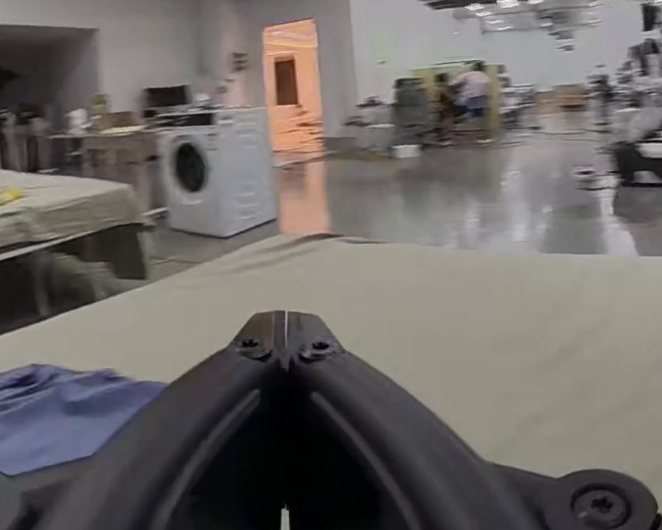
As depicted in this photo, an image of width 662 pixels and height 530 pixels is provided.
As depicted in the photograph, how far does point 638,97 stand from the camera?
3384mm

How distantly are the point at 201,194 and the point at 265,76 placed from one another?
5413 millimetres

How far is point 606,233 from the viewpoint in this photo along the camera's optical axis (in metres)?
2.626

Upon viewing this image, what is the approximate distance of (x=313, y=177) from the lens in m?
5.454

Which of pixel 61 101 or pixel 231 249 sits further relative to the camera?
pixel 61 101

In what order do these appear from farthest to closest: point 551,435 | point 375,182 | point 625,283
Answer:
1. point 375,182
2. point 625,283
3. point 551,435

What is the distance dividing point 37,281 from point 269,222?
190.1 cm

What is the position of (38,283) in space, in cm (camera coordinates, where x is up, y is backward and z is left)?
(-15.3, -178.7, 127.0)

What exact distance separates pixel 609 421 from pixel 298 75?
8022 millimetres

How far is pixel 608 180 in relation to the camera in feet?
12.529

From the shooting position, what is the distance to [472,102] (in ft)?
21.983

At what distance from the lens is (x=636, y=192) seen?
337.3 cm

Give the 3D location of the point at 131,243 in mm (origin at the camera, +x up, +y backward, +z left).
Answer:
(60, -1828, 832)

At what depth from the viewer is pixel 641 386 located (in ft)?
1.791

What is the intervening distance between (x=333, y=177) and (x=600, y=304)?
4.635 meters

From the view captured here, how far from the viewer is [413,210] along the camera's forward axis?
3.763m

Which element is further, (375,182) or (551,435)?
(375,182)

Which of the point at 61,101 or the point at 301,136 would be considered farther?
the point at 301,136

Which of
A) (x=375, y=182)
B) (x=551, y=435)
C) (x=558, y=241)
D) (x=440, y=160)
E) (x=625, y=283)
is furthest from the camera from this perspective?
(x=440, y=160)

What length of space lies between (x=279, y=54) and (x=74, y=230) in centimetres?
695.8

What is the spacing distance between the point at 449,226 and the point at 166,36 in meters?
6.274

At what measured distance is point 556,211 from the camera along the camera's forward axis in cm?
325.4

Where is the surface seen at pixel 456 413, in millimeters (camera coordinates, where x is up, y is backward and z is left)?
(-195, -572, -158)
